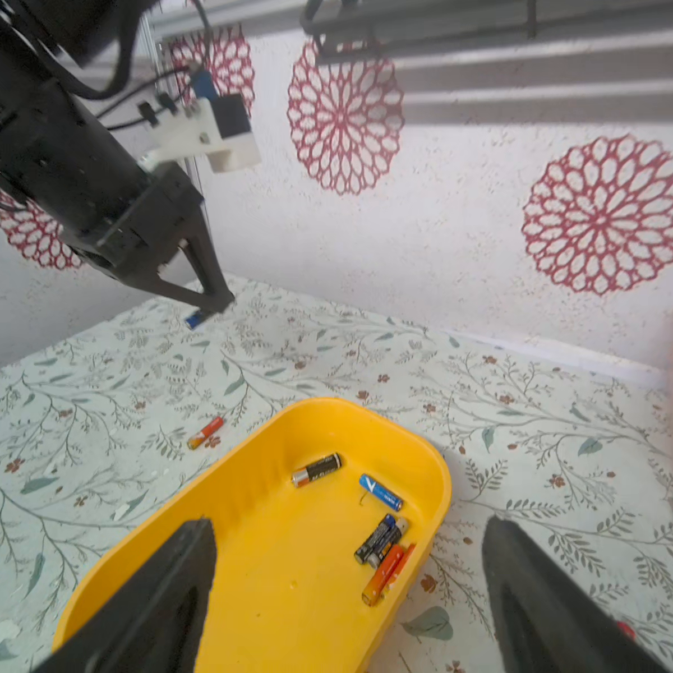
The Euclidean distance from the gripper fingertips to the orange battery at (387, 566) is 228 millimeters.
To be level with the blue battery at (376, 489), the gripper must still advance 183 millimeters.
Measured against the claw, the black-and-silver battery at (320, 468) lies left.
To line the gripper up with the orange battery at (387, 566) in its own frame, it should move 29 millimeters right and 192 millimeters down.
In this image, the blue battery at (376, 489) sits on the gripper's right.
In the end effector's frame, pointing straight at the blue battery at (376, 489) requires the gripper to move down.
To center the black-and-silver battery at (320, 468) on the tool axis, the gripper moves 28 millimeters left and 186 millimeters down.
